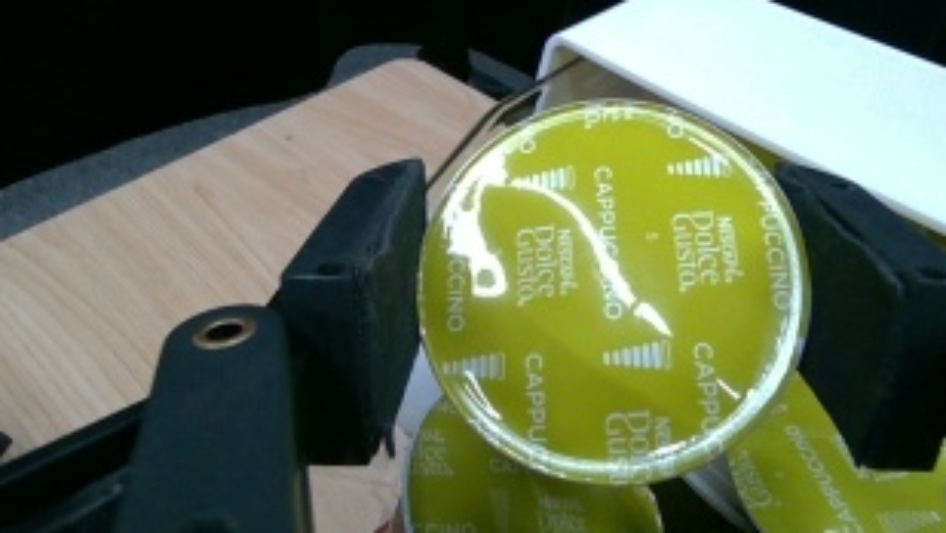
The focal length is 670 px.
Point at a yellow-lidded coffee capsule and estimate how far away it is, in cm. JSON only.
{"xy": [616, 274], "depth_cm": 7.7}
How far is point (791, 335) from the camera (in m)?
0.073
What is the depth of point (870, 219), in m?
0.082
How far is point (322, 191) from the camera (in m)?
0.469
